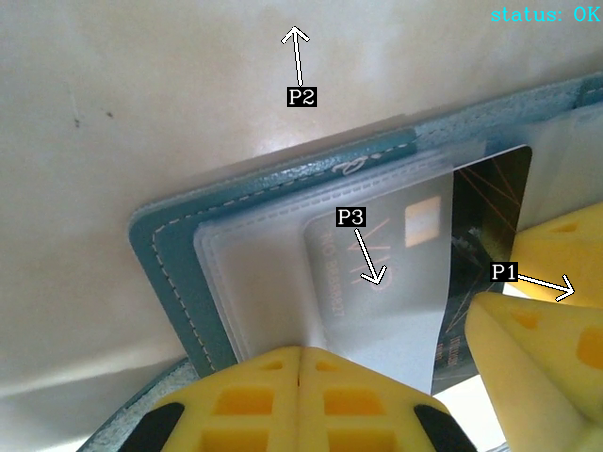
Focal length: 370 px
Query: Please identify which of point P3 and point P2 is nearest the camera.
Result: It looks like point P2 is nearer.
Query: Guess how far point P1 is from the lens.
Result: That's 9.3 centimetres.
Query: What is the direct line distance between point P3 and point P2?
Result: About 5.6 centimetres.
